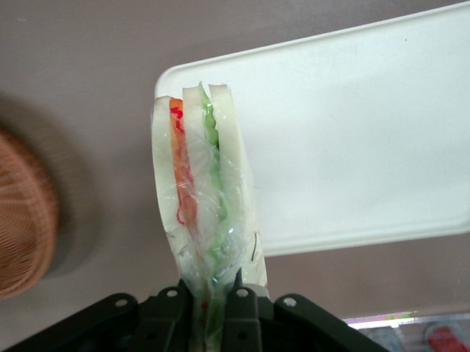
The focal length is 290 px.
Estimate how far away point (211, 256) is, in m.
0.122
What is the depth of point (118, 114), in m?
0.359
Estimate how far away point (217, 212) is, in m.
0.124
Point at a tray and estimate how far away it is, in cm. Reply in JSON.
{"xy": [352, 132], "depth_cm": 34.1}
